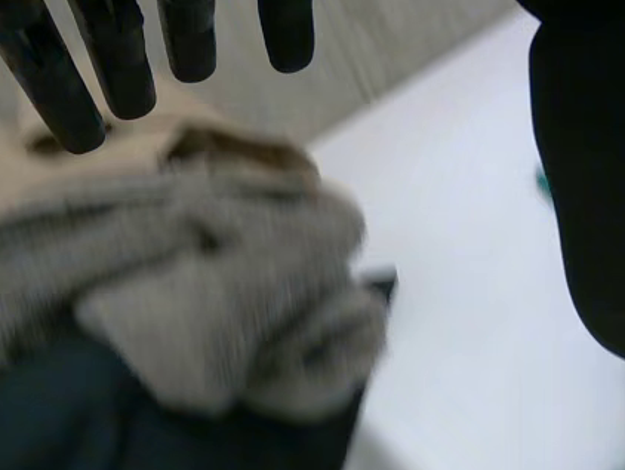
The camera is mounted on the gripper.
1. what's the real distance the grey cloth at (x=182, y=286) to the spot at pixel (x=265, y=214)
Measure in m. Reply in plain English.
About 0.064 m apart.
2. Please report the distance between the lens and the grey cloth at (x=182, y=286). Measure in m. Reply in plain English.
That's 0.274 m.
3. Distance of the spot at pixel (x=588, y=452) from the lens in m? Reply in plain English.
The depth is 0.253 m.
